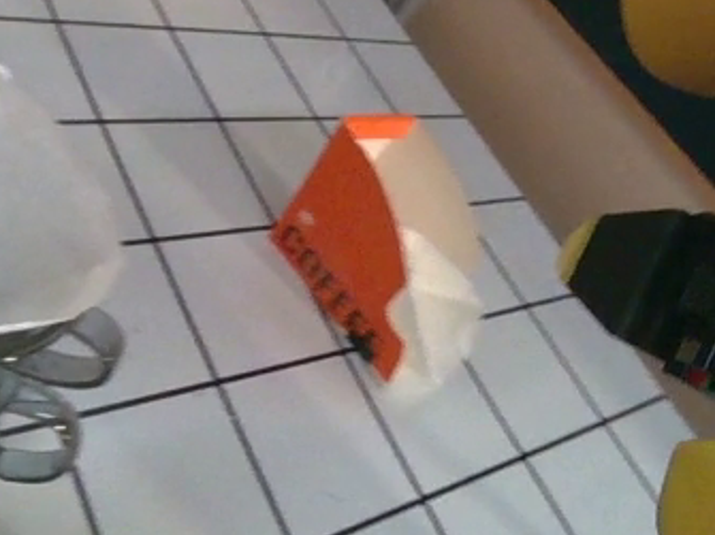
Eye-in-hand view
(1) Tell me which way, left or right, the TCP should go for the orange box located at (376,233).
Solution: Pretty sure it's right.
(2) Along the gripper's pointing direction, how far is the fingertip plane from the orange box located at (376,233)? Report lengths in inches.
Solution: I'd say 14.0 inches.
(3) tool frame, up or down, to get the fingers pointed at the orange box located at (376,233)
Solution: Shift down.
